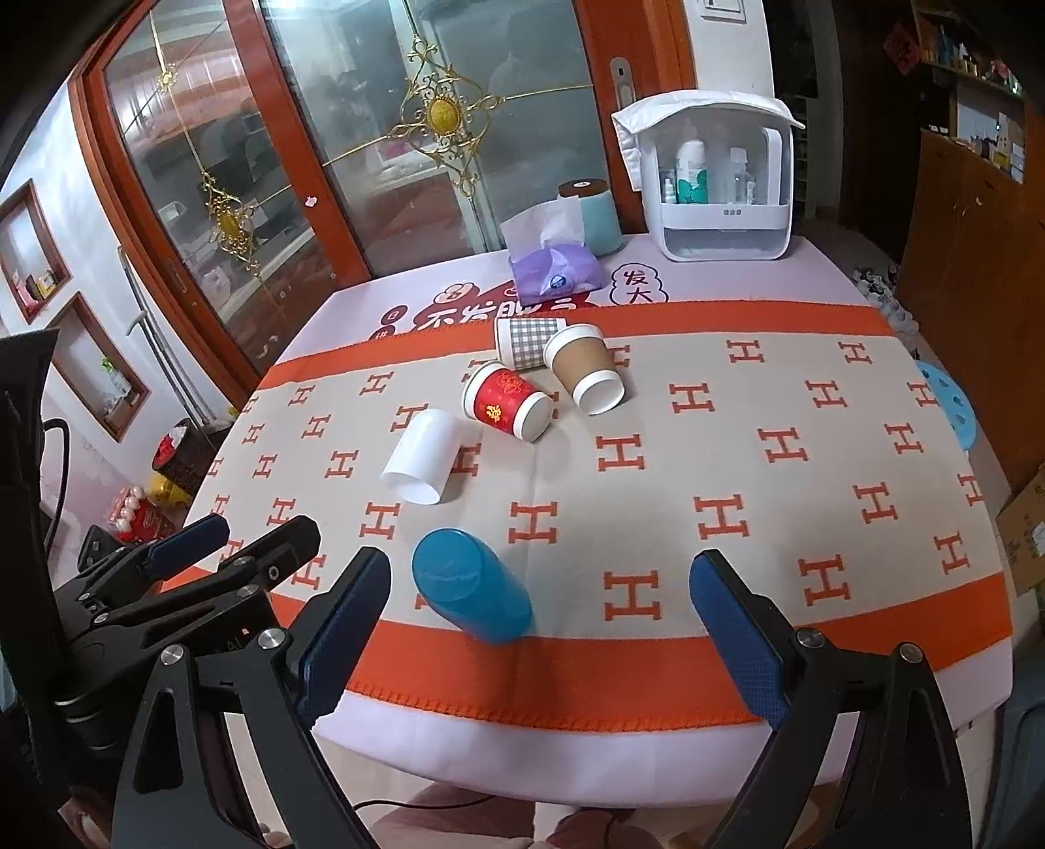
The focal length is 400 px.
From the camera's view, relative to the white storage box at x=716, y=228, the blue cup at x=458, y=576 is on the left.
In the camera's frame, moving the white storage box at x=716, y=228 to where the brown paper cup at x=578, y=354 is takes 25.9 centimeters left, 27.3 centimeters down and 12.2 centimeters back.
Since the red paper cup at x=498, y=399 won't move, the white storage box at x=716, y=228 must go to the left in the image to meet it.
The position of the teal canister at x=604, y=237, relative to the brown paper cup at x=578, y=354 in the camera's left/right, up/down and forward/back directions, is 7.8 centimeters right, 29.5 centimeters up and 23.7 centimeters forward.
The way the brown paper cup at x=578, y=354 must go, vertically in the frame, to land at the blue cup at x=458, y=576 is down.
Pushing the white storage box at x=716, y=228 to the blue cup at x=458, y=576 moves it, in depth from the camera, closer
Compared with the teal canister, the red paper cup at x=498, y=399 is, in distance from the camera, closer.
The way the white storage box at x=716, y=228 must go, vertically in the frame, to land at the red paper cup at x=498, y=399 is down.
